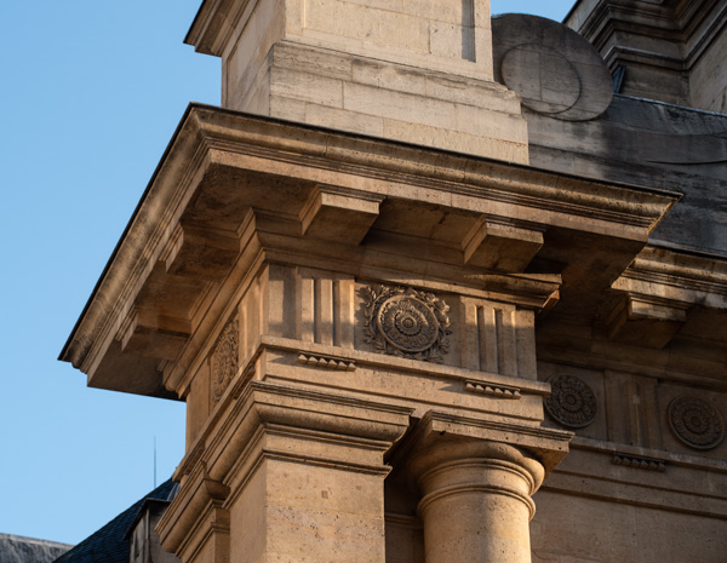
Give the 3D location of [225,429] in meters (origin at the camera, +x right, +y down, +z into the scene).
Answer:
(-1.40, 1.51, 19.52)

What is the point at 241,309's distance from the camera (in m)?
20.4

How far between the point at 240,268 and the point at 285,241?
28.9 inches

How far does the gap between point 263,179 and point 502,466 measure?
3768mm

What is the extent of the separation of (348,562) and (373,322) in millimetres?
2755

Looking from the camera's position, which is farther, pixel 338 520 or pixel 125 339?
pixel 125 339

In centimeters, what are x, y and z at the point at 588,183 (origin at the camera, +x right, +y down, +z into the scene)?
(235, -103, 2002)

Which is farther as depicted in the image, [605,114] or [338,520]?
[605,114]

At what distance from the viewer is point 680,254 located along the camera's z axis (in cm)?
2123

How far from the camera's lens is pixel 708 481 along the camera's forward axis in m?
21.2

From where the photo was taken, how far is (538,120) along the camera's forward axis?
22.3m

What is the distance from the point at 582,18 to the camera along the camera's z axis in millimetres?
29797

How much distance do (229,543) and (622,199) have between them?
549 cm

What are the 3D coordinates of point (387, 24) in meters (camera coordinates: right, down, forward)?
(0.26, -2.86, 21.34)

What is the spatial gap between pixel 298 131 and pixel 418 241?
1939 mm

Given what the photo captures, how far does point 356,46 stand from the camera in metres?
21.1

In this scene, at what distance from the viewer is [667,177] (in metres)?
22.7

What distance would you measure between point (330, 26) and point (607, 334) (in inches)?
184

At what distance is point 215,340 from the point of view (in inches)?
837

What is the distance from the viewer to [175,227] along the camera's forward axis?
65.7ft
